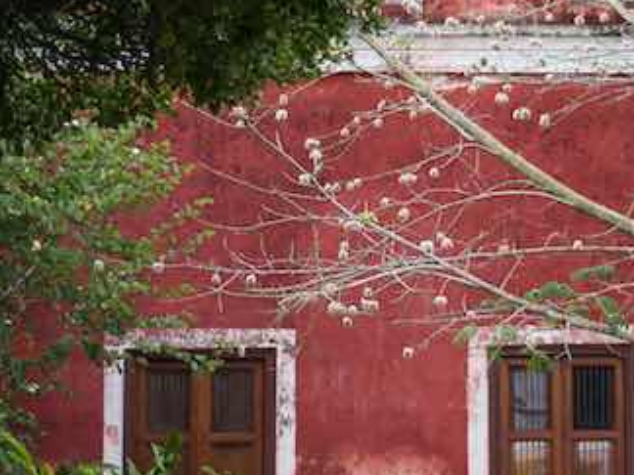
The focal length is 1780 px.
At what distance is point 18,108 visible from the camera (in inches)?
303

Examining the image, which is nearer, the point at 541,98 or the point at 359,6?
the point at 359,6

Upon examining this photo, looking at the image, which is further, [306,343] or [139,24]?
[306,343]

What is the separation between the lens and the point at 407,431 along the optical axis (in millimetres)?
13674

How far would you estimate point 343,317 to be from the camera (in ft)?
44.4

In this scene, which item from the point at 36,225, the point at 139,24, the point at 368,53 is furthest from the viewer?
the point at 368,53

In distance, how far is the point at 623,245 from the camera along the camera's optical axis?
44.5ft

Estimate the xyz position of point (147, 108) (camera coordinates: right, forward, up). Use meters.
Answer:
(-0.72, 7.67, 0.55)

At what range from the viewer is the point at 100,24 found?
7265 mm

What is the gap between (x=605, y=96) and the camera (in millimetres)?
13356

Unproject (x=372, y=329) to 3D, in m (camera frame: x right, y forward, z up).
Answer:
(0.43, 13.74, -0.71)

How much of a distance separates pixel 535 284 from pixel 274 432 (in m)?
2.32

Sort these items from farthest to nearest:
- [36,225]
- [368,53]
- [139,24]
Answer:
[368,53]
[36,225]
[139,24]

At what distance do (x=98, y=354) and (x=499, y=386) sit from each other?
3304 mm

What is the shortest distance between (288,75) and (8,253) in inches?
208

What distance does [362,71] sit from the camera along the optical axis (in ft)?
44.6

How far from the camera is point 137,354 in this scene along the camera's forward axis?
1377 centimetres

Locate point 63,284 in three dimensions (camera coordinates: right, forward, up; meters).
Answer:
(-1.70, 12.08, -0.31)

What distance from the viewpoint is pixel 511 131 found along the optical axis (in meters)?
13.8

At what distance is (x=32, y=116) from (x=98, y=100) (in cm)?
29

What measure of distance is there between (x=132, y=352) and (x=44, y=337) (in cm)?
66

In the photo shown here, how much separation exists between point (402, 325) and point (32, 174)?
136 inches

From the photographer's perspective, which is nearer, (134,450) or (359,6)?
(359,6)
